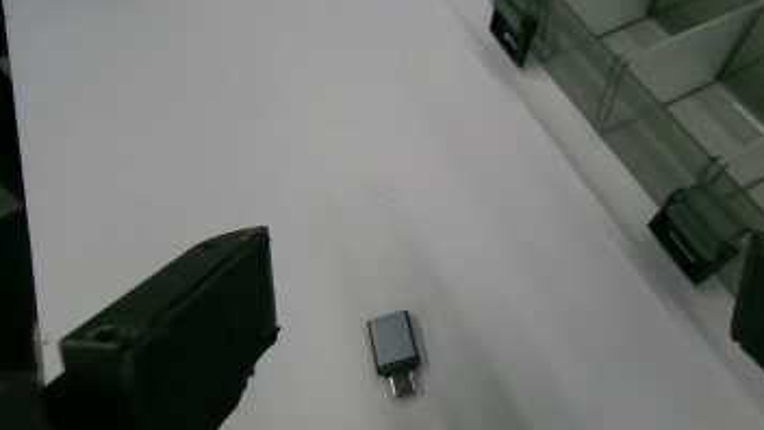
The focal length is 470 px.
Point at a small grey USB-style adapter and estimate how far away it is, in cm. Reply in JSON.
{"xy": [396, 357], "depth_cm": 15.3}
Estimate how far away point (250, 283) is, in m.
0.08
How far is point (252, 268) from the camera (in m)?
0.08
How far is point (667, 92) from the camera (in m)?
0.20
